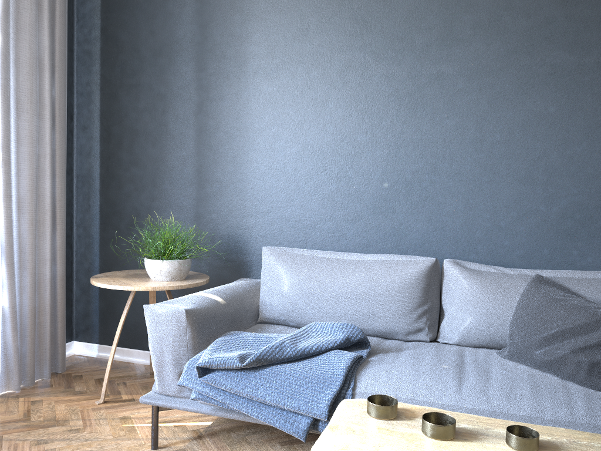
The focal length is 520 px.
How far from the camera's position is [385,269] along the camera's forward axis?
2.38 metres

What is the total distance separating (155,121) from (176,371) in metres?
1.62

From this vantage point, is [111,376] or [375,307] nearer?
[375,307]

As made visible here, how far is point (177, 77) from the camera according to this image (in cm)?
303

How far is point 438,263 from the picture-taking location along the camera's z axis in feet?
7.80

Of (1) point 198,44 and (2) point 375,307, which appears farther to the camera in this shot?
(1) point 198,44

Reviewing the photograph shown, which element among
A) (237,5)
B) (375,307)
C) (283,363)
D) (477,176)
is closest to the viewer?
(283,363)

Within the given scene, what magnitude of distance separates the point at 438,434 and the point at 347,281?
4.35 feet

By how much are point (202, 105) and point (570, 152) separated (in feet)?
6.37

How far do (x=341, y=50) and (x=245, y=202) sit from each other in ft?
3.17

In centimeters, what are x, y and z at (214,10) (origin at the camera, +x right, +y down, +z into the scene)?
(-48, -126, 293)

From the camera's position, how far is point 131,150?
3.15 meters

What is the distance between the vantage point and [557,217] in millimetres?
2454

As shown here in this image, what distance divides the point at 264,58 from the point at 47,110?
1.19 m

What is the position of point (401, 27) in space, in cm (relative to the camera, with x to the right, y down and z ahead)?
(51, -104, 263)

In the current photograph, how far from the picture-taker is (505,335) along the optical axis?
217cm

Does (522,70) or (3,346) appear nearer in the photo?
(522,70)

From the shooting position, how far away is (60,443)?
215cm

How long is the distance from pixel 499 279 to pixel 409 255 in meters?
0.42

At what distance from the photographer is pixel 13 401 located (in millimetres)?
2562

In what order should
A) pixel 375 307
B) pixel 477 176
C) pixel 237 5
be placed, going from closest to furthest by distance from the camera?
1. pixel 375 307
2. pixel 477 176
3. pixel 237 5

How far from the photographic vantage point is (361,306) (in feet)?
7.72

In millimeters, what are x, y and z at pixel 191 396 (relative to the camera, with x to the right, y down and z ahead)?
(-438, 648, 2081)
